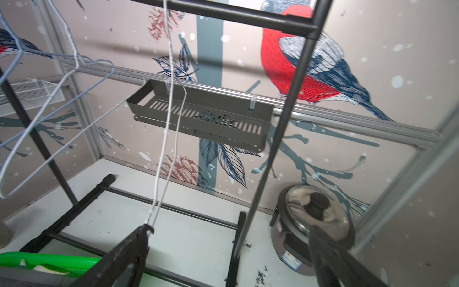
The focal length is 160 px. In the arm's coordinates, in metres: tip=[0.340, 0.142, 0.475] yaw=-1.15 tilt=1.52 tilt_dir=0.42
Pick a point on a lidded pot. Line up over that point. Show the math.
Lidded pot: at (315, 216)
Spot straight below the gripper: below the image
Gap right in the image: about 0.260 m
Gap up in the image: about 0.231 m
Image right, in the arm's axes = (cos(yaw), sin(yaw)) = (cos(-1.15), sin(-1.15)) = (0.408, -0.913)
Image up, in the arm's axes = (-sin(yaw), cos(yaw)) = (0.913, 0.408)
Move = gap right * image right + gap up * image up = 0.260 * (0.408, -0.913) + 0.231 * (0.913, 0.408) = (0.317, -0.143) m
Goal = tip + move = (0.340, 0.142) + (0.317, -0.143) = (0.657, -0.001) m
Length of the move = sqrt(0.317^2 + (-0.143)^2) = 0.348 m
Lined up before moving (within 0.02 m)? 0.348 >= 0.02, so no
